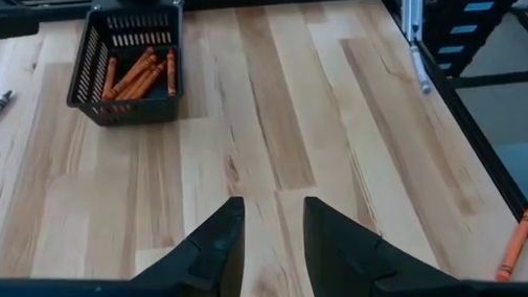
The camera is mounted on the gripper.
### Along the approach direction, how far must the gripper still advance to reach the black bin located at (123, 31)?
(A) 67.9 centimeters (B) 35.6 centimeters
(B)

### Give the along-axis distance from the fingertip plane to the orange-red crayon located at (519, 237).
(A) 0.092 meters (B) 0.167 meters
(B)

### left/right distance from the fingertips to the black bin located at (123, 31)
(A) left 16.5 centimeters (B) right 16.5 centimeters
(A)

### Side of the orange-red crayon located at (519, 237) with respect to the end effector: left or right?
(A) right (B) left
(A)

